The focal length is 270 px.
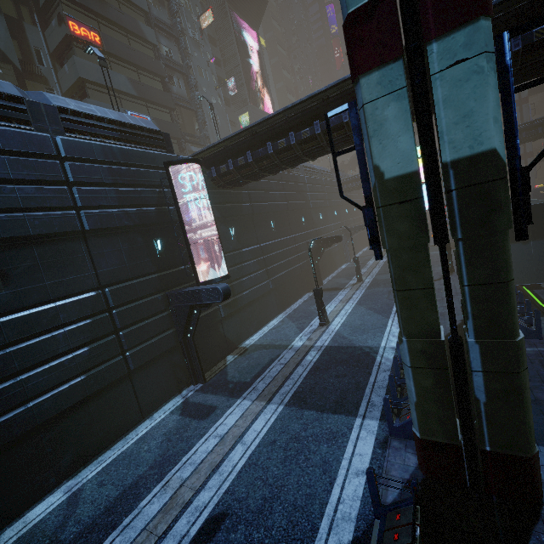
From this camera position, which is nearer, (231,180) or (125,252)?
(125,252)

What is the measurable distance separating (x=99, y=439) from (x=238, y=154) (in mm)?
14746

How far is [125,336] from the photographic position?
1139 cm

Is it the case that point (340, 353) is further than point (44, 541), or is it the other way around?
point (340, 353)

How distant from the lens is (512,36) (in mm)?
4414

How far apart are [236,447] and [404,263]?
26.1ft

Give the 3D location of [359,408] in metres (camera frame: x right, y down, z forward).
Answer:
(3.04, 4.76, 9.49)

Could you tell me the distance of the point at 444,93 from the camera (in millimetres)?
4699

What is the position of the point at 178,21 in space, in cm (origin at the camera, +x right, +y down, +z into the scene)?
(-1075, -2892, 3142)

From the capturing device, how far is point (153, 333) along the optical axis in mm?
12484

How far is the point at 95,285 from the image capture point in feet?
35.6

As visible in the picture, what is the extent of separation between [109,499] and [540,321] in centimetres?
1653

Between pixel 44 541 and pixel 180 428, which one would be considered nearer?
pixel 44 541

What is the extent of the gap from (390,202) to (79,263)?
1105 cm

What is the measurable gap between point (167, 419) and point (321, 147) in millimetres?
14458

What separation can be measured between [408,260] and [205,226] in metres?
13.0

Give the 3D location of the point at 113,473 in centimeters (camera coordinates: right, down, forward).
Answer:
(-533, 676, 915)

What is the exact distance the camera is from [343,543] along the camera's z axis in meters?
5.68

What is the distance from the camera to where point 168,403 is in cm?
1271

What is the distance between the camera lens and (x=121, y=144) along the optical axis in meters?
12.8

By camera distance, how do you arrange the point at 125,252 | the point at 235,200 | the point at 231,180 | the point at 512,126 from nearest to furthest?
the point at 512,126 → the point at 125,252 → the point at 231,180 → the point at 235,200

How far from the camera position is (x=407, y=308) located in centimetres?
586

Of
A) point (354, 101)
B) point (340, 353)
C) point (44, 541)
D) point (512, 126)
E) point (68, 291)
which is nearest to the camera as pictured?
point (512, 126)
